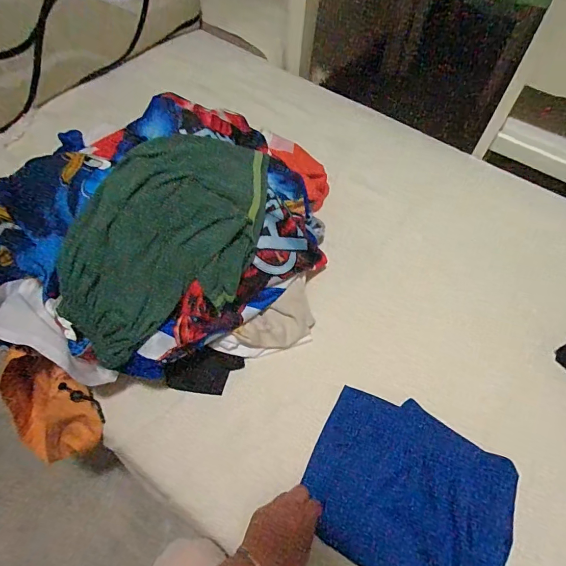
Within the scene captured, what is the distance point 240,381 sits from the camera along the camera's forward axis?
24.70 inches

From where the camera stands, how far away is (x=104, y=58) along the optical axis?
961 mm

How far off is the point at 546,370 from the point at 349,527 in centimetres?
41.1

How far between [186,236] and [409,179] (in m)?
0.559

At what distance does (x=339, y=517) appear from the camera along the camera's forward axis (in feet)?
1.713

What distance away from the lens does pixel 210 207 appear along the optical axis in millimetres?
540

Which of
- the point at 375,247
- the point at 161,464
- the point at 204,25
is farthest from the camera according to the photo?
the point at 204,25

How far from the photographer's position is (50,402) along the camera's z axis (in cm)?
57.3

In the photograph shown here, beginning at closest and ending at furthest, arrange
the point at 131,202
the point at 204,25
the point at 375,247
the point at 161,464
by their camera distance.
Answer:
the point at 131,202, the point at 161,464, the point at 375,247, the point at 204,25

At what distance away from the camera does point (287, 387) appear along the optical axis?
64.2 cm

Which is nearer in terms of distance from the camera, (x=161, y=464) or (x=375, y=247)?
(x=161, y=464)

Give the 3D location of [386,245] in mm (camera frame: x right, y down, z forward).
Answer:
(202, -74, 792)

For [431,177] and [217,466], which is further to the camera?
[431,177]

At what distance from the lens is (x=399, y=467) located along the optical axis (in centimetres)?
54.5

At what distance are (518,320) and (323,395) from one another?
0.365 m

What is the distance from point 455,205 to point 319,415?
1.788 feet

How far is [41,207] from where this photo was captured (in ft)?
1.755

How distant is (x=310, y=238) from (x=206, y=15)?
2.980ft

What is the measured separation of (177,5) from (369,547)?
1.341 m

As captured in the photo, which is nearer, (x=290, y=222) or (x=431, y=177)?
(x=290, y=222)

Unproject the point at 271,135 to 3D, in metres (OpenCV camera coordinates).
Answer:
(-0.021, -0.261, 0.717)

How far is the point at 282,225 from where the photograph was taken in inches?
24.83

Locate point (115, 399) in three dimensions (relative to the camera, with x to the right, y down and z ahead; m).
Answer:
(-0.250, 0.174, 0.603)
